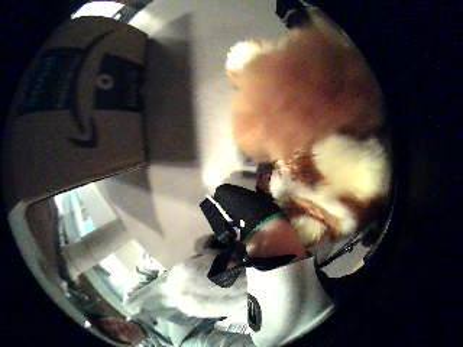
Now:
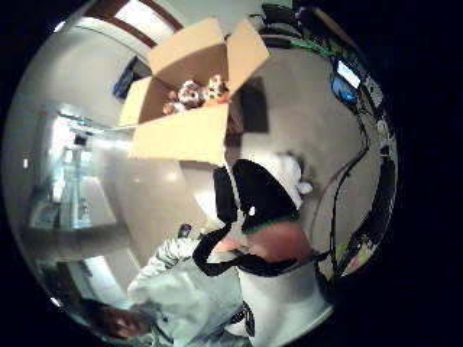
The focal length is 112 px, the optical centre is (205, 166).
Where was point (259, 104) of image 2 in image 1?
[172, 81]
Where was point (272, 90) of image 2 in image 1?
[209, 32]
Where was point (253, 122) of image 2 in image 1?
[161, 135]
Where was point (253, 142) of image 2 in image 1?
[167, 187]
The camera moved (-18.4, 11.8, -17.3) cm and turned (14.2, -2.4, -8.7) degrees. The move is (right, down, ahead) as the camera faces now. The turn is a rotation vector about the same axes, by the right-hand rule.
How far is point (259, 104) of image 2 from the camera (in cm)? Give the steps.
Same point in image 1: (172, 81)
Lens distortion: too large to triangulate
Estimated depth: about 29.4 cm
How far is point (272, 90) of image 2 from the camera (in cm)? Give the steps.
Same point in image 1: (209, 32)
Lens distortion: too large to triangulate
Estimated depth: about 27.7 cm
